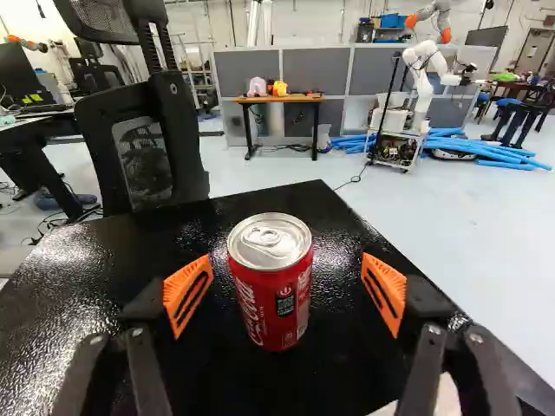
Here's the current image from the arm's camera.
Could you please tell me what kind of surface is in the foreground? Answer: It is a shiny black tabletop.
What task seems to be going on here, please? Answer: A gripper with orange fingers appears to be about to grasp a soda can.
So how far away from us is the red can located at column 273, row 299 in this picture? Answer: 0.132 m.
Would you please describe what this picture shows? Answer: A red Coca-Cola can stands on a black table between two orange gripper fingers, with an office chair, grey partitions, blue tubes and a white robot arm in the workspace behind.
